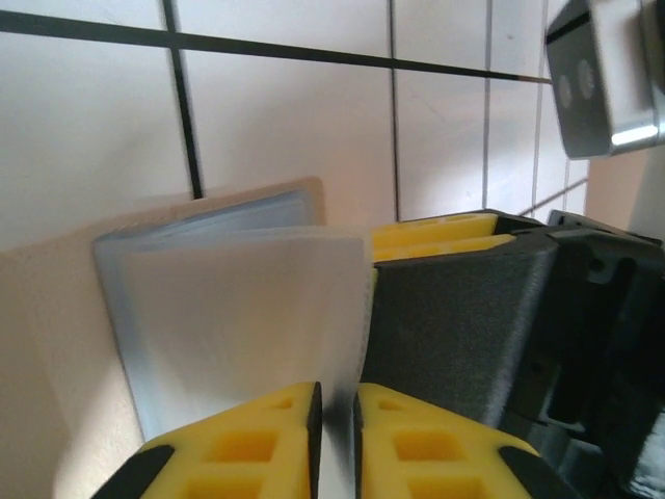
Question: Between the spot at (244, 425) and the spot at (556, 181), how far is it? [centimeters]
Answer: 39.4 centimetres.

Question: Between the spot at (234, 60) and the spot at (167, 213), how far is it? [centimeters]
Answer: 4.9 centimetres.

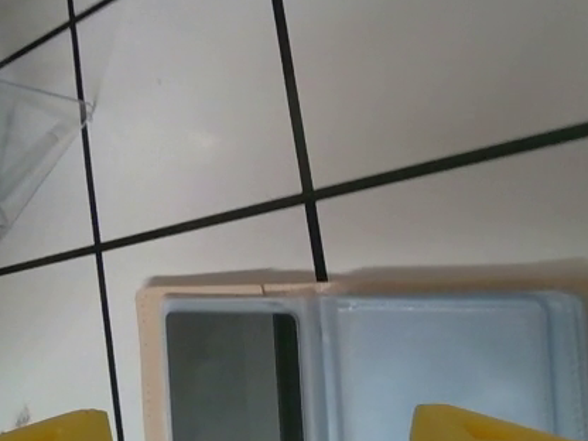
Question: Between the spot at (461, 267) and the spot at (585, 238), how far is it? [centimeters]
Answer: 3.0 centimetres.

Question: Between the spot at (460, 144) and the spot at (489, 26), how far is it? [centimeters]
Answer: 3.2 centimetres.

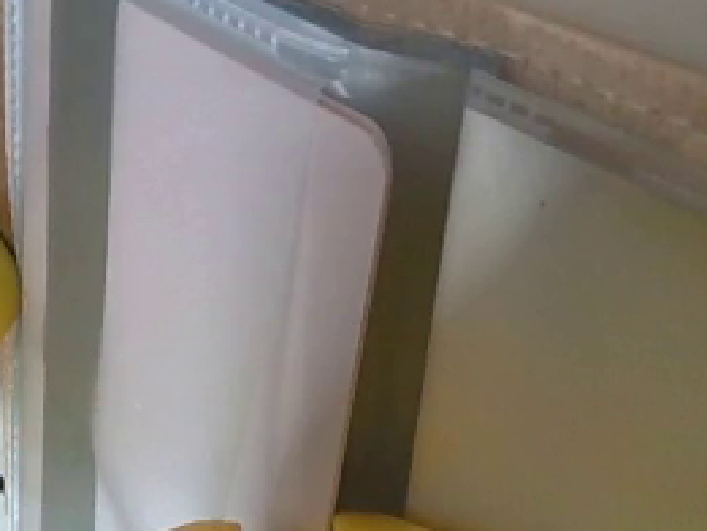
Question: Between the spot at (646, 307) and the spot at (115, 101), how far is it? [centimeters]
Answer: 6.4 centimetres.

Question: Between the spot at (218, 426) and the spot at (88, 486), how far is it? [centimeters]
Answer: 4.4 centimetres.

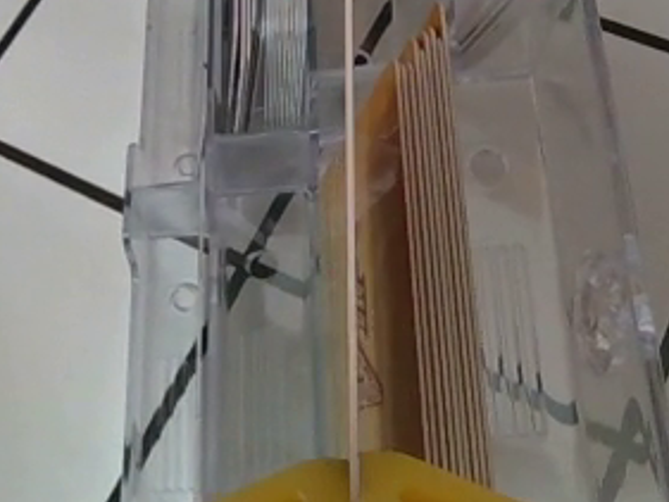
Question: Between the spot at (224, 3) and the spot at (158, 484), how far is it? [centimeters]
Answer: 11.1 centimetres.

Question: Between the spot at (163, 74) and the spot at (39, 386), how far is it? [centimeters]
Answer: 8.9 centimetres.

